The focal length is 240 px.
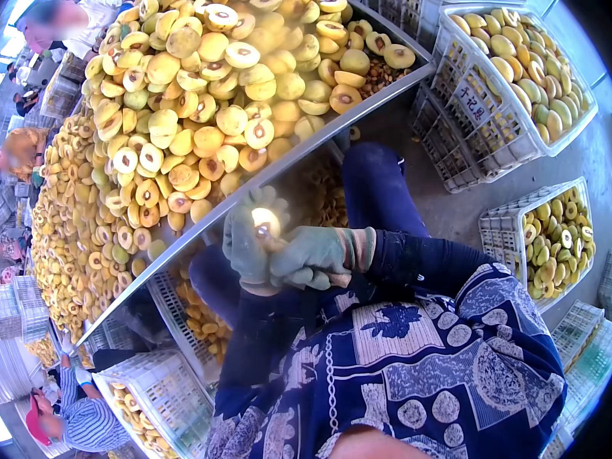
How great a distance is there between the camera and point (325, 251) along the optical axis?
276 mm

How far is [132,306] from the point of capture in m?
0.86

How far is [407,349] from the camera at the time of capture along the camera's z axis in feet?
0.69

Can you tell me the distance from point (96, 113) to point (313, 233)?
51.0 cm

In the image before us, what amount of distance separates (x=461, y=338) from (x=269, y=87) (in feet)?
1.55

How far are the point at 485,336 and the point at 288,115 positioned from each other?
1.523ft

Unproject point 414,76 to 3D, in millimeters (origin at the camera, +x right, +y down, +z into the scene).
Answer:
(224, -297, 354)

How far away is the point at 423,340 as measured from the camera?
8.01 inches

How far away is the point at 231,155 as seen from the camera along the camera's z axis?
0.45 m

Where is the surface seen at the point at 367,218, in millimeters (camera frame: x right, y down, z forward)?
(110, -19, 410)

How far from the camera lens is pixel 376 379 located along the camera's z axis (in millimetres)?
190

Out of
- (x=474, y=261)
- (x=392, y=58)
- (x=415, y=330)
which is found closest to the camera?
(x=415, y=330)

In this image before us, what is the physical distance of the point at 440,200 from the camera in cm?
76.0

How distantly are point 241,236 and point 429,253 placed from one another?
0.794 feet

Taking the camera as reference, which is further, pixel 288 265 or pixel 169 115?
pixel 169 115

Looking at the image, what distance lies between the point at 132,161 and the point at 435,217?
3.082 ft

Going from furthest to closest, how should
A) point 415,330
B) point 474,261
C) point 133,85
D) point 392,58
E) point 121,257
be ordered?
1. point 121,257
2. point 392,58
3. point 133,85
4. point 474,261
5. point 415,330

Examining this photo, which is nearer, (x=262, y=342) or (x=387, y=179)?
(x=262, y=342)

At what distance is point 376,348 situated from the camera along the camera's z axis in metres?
0.23

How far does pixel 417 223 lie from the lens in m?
0.40

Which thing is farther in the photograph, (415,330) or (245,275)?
(245,275)

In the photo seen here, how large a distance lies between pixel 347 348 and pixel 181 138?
465 millimetres

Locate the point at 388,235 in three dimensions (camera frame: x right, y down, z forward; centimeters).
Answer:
(10.6, 0.8, 28.9)
